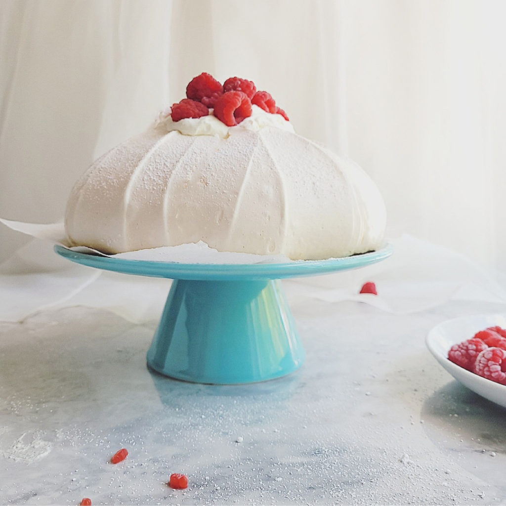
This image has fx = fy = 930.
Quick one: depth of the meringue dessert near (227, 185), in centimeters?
Approximately 62 cm.
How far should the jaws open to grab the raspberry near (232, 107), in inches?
Approximately 1 in.
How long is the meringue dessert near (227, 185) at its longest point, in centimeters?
Approximately 21 cm.
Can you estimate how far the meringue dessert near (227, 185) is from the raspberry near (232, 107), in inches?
Approximately 3 in.
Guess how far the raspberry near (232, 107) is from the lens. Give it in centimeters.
Approximately 68 cm.
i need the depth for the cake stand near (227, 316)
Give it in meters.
Approximately 0.69 m.
